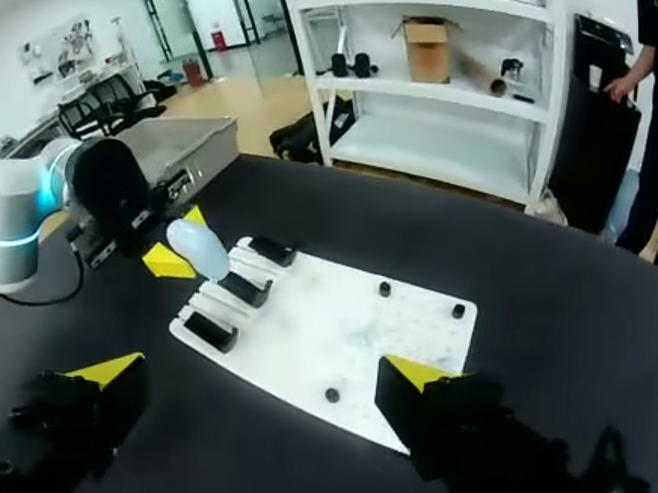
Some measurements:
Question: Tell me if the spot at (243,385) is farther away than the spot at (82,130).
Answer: no

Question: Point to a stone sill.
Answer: not found

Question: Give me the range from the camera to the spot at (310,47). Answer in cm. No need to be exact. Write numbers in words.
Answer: one hundred thirty-two centimetres

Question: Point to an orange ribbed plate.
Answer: not in this picture

